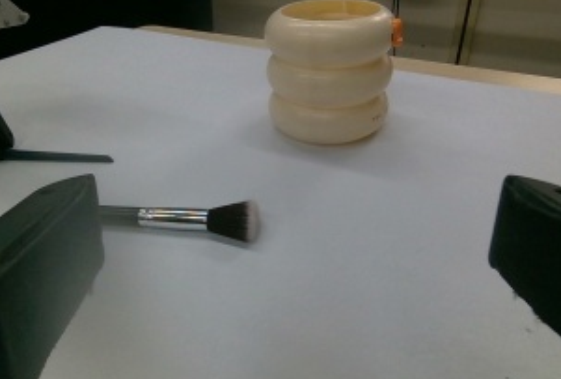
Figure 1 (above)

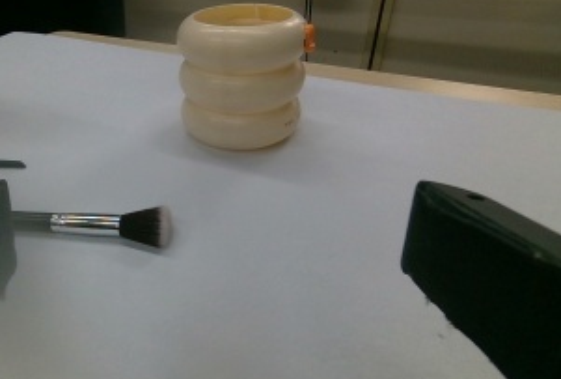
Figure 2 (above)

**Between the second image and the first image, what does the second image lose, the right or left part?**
left

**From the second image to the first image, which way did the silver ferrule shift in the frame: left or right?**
right

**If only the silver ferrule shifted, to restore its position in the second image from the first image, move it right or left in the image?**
left

